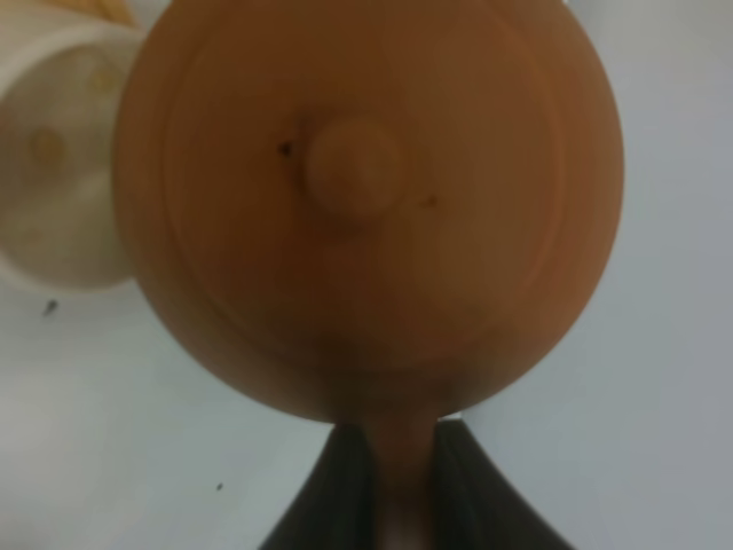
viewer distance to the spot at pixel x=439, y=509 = 10.1 cm
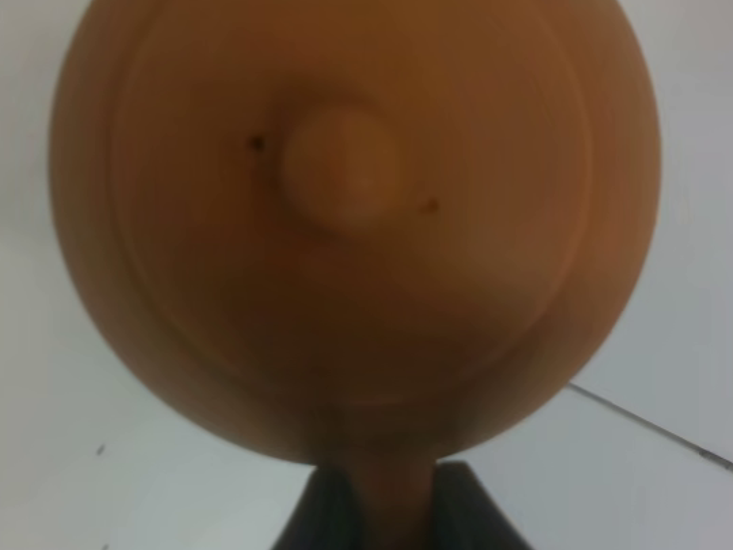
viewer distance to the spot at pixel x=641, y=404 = 46.4 cm
